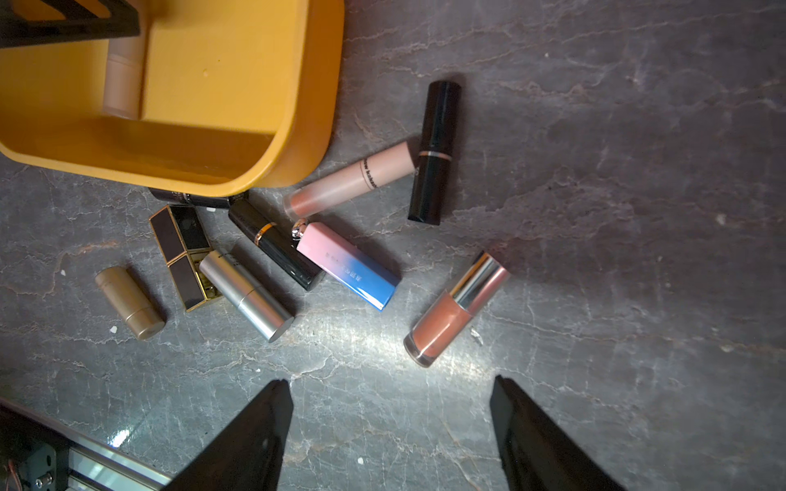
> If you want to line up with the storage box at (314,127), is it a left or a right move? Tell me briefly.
Left, that's it.
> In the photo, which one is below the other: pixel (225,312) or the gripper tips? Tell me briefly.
The gripper tips appear below pixel (225,312) in the photo.
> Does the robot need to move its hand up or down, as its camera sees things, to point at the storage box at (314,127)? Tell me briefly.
Looks like up.
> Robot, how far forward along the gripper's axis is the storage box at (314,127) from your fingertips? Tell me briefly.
10.7cm.
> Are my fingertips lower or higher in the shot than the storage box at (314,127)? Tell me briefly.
The fingertips are lower in the shot.
